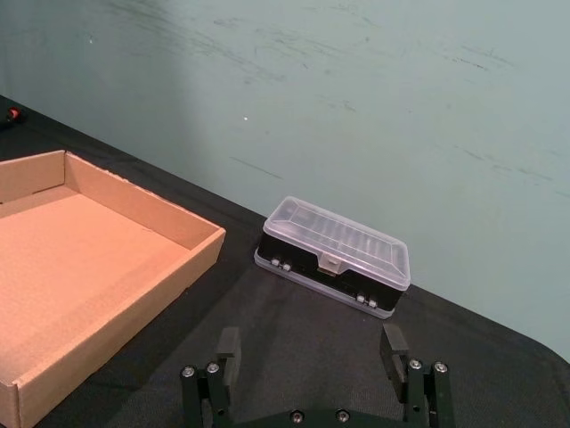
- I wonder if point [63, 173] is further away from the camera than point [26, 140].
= no
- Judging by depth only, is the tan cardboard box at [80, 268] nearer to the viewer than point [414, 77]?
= yes
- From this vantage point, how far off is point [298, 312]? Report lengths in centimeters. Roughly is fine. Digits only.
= 33
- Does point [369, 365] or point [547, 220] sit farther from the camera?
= point [547, 220]
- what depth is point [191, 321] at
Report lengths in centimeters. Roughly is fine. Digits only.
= 28
